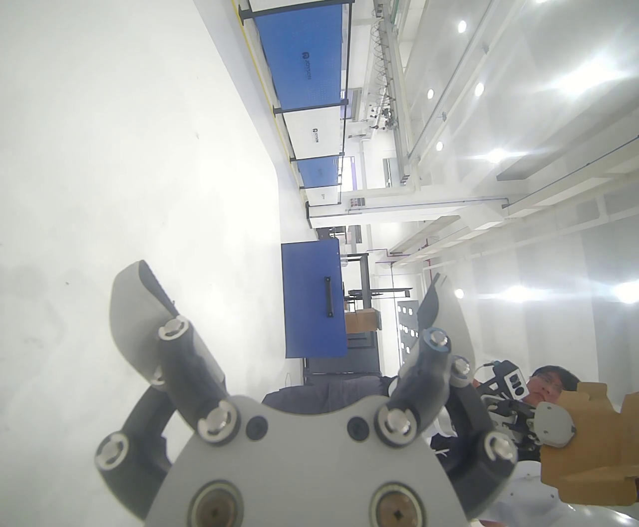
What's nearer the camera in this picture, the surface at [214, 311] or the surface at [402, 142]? surface at [214, 311]
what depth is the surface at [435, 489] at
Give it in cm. 5
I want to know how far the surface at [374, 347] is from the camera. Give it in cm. 202
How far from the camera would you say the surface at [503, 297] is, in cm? 572
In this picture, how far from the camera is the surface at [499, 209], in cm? 617
